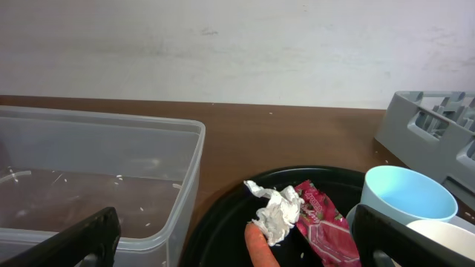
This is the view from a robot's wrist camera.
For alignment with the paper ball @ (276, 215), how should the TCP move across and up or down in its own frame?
right by 4.7 cm and down by 14.0 cm
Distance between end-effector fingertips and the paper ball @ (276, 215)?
20.6 cm
